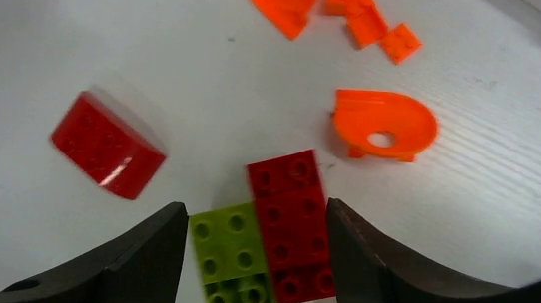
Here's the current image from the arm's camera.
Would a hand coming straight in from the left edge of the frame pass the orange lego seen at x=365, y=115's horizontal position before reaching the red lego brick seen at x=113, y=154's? no
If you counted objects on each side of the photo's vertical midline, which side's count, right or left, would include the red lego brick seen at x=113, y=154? left
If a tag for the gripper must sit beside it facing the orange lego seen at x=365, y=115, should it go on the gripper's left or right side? right
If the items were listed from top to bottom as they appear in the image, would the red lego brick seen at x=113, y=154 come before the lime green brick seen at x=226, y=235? yes
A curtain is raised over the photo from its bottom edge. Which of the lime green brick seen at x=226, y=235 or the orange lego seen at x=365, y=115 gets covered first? the lime green brick
